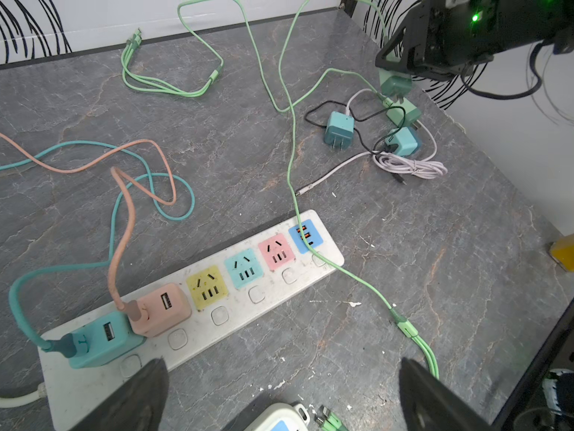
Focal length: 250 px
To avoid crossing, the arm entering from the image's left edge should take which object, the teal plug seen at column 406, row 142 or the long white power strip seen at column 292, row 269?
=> the long white power strip
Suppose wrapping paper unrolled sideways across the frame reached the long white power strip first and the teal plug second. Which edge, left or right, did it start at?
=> left
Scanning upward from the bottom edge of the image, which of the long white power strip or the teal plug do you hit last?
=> the teal plug
